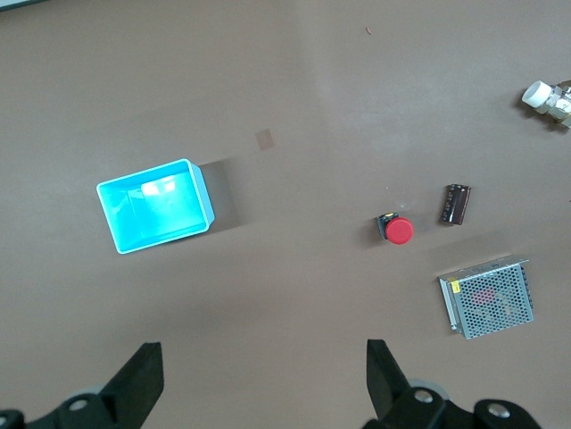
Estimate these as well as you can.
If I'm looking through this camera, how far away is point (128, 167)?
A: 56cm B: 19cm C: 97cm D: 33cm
A
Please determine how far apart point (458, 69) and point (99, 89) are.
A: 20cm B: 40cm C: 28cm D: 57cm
D
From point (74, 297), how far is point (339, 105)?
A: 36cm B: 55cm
B
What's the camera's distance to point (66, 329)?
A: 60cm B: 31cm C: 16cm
A
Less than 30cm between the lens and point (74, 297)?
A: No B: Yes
A
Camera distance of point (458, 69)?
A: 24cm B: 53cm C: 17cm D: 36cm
B
